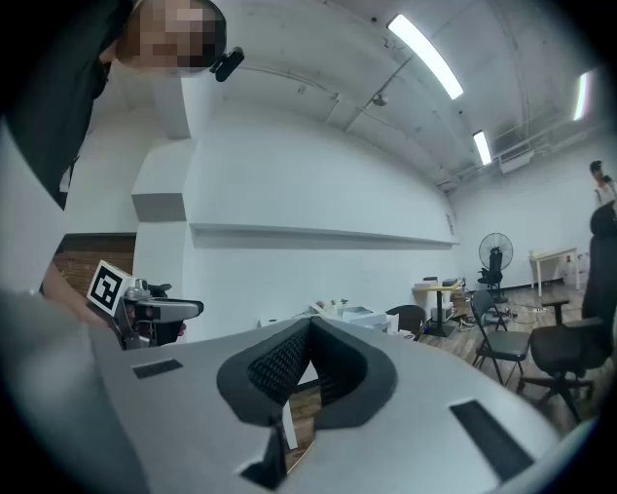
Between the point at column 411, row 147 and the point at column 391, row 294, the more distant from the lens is the point at column 411, row 147.
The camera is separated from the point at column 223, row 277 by 105 cm.
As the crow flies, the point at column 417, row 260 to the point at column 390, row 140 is 207 cm.
